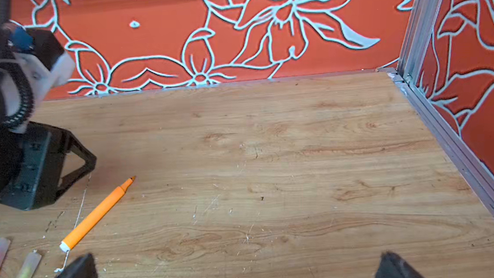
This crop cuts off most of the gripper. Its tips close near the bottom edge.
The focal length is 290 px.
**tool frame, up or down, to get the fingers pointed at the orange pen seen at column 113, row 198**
Down.

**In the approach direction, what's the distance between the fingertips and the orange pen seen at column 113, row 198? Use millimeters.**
About 264 mm.

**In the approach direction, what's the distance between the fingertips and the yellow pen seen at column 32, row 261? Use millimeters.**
About 185 mm.

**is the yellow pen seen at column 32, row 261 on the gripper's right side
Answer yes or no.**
No.

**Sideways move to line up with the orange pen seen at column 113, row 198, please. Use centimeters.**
17.6 cm to the left.

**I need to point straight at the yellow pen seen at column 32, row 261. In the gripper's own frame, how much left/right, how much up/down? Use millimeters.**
253 mm to the left / 246 mm down.

